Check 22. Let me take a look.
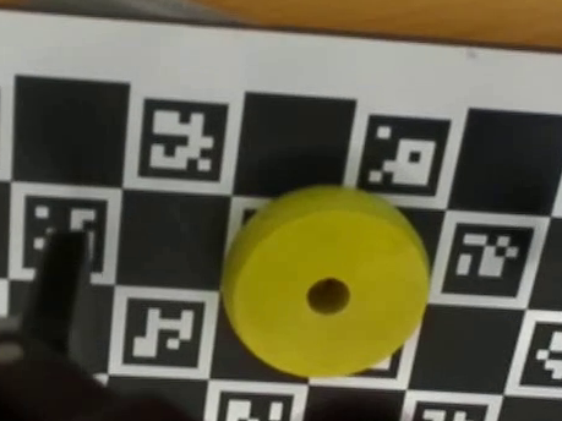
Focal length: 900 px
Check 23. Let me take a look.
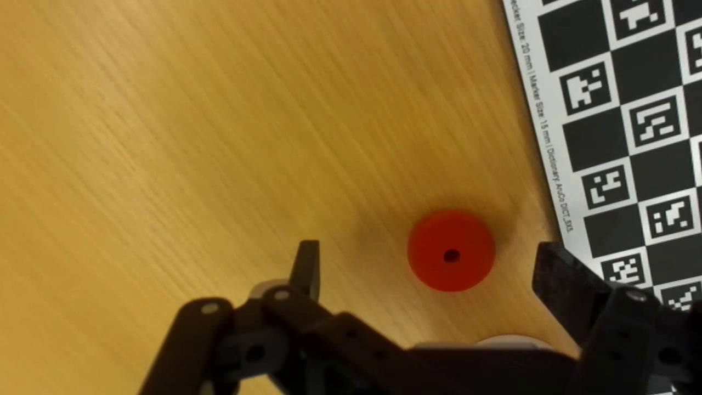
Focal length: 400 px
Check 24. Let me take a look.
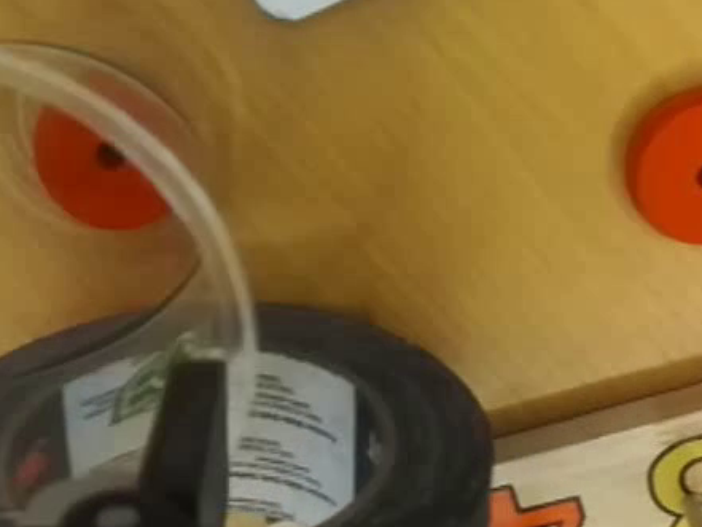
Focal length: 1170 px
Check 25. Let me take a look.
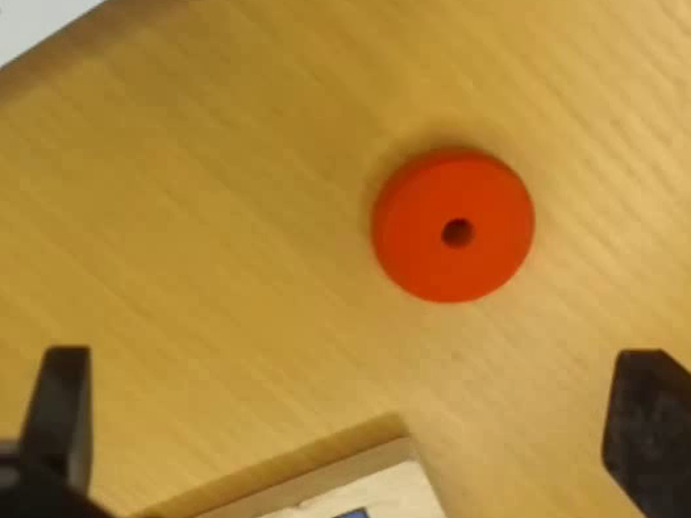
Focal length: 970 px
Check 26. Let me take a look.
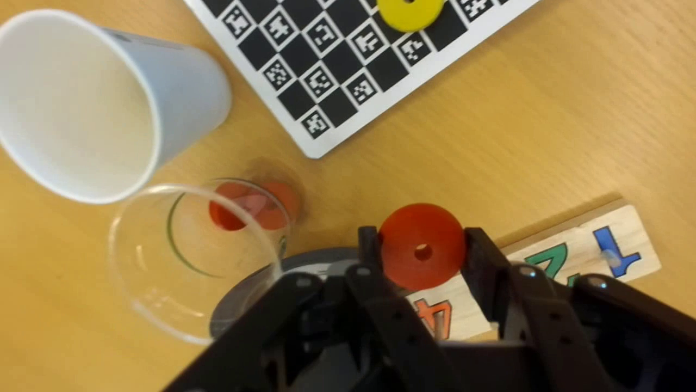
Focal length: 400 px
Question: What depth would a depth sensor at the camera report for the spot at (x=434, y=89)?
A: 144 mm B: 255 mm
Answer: B: 255 mm

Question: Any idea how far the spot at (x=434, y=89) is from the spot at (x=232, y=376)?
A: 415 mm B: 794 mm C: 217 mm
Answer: C: 217 mm

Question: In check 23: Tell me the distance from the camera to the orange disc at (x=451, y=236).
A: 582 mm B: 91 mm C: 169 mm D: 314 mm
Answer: C: 169 mm

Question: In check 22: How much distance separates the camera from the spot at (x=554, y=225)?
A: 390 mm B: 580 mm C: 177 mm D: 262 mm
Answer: C: 177 mm

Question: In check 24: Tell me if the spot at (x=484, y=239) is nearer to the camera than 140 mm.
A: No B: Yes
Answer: A: No

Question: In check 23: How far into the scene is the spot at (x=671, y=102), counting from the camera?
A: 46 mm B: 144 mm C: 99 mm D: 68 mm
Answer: B: 144 mm

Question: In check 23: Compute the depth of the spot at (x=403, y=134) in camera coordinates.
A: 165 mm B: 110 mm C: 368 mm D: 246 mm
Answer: A: 165 mm

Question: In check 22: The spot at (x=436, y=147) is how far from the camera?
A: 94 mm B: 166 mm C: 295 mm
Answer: B: 166 mm

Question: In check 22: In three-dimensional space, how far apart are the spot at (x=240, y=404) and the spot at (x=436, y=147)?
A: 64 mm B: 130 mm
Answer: A: 64 mm

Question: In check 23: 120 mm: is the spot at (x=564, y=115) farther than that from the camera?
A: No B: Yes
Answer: B: Yes

